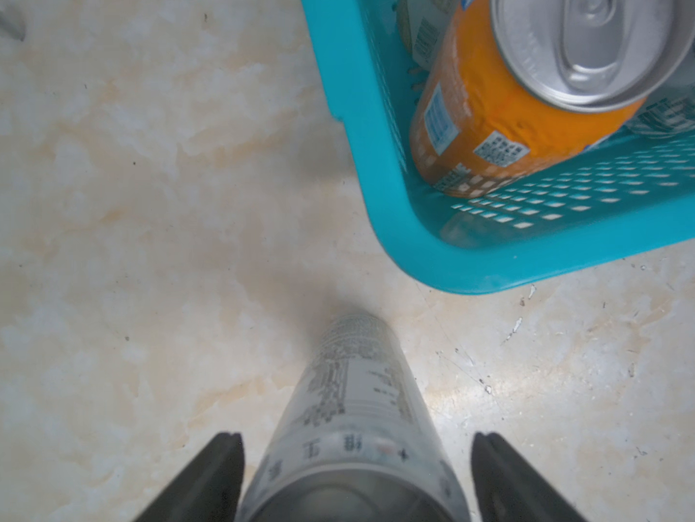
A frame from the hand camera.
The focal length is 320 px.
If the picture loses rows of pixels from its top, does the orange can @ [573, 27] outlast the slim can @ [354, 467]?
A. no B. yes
A. no
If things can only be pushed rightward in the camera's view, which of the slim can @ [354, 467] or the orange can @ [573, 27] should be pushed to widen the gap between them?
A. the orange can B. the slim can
A. the orange can
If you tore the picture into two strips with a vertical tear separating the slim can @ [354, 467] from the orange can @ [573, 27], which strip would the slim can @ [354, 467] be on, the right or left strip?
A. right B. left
B. left
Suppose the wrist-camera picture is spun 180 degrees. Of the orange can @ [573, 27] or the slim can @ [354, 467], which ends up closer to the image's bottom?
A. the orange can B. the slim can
A. the orange can
